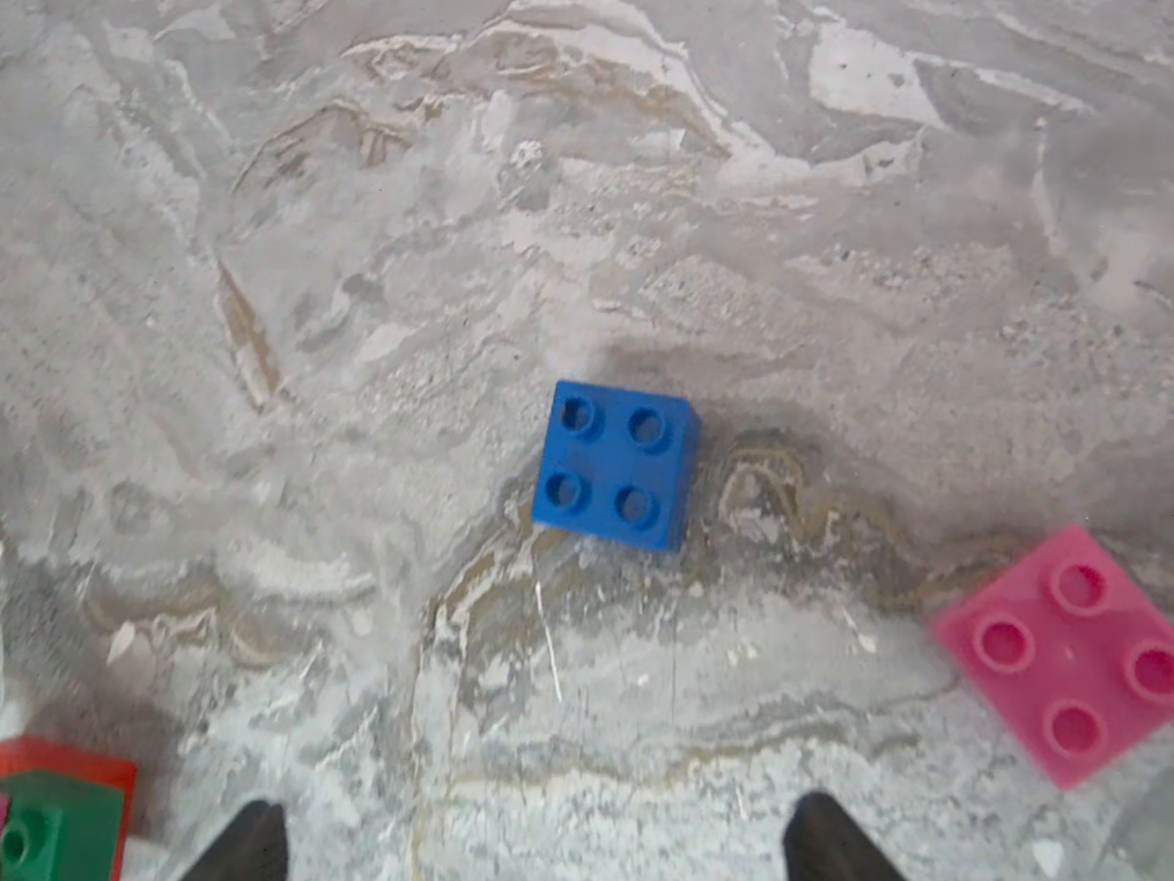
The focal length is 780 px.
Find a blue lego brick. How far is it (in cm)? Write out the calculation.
Pixel: (622, 437)
Edges: (543, 454), (691, 477)
Size in pixels = √((691 - 543)² + (477 - 454)²) = 150 px
True size ≈ 3.5 cm
Distance = focal length × true size / size in pixels = 780 × 3.5 / 150 = 18.2 cm
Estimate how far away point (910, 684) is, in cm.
16.6
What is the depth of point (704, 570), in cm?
18.6
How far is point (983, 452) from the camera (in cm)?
17.0
